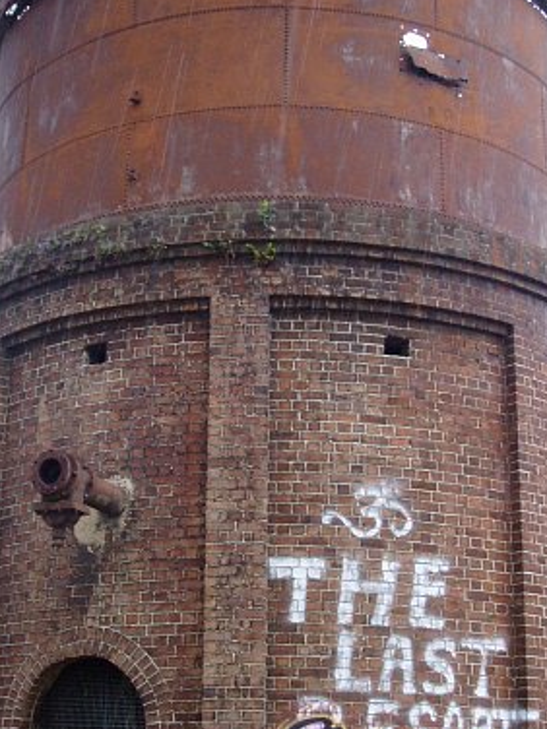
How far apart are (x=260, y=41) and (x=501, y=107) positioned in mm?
2364

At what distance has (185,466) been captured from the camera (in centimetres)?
1103

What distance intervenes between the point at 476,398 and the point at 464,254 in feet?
3.95

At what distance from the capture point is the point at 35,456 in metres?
11.8

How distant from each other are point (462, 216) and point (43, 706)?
18.0ft

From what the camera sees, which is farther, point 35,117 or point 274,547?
point 35,117

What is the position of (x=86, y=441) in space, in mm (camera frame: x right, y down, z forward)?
(-1559, 638, 11519)

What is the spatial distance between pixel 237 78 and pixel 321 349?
2.58m

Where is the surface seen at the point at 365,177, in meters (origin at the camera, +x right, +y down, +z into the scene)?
(0.78, -1.58, 11.88)

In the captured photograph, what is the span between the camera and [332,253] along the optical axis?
11374 mm

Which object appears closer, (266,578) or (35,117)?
(266,578)

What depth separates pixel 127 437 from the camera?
11323 millimetres

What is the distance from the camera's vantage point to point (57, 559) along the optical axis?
37.1ft

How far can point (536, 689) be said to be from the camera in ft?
35.8

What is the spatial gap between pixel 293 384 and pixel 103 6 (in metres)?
4.26

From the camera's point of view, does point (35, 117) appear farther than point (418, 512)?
Yes

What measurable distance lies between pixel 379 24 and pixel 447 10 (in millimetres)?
785

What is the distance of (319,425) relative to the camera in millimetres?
10988

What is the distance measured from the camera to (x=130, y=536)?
36.2ft

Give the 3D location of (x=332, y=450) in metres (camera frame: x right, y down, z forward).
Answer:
(0.47, 0.68, 10.95)

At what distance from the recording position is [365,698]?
34.0 ft
